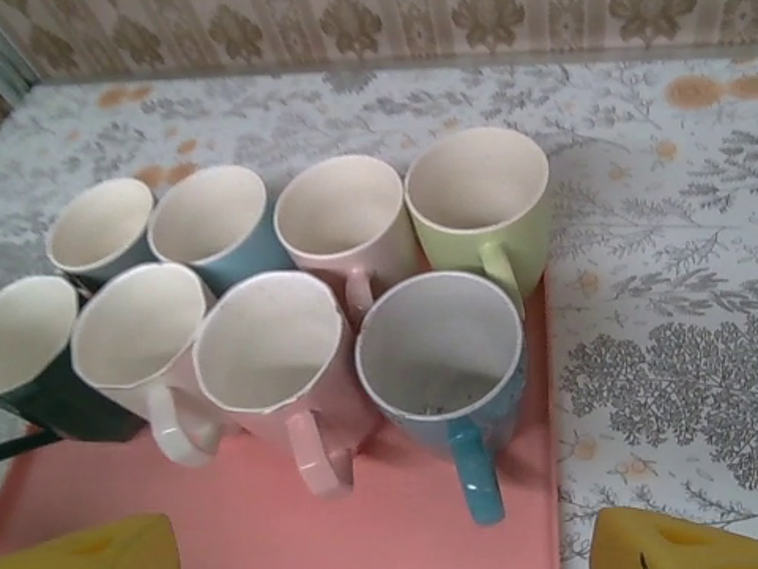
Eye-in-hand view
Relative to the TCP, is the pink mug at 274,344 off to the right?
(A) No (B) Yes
A

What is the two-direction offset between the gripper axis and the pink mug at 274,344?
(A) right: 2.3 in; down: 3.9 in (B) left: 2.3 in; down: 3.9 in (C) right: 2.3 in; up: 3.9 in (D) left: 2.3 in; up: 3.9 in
B

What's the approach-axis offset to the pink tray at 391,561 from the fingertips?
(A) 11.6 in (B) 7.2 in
B

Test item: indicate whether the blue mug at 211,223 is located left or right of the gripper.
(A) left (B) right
A

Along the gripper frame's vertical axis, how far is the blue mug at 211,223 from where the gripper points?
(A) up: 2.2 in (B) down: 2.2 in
B

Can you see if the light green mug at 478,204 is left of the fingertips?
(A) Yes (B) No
B

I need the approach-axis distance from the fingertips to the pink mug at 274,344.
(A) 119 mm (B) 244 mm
B

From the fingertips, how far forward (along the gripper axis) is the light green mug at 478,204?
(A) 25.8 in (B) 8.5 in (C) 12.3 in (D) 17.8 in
C

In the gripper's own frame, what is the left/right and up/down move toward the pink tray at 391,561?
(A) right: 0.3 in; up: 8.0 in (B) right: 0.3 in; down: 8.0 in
B

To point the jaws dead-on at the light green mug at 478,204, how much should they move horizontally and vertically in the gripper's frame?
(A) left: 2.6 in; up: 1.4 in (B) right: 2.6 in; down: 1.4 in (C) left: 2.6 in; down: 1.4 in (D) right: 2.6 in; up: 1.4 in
B

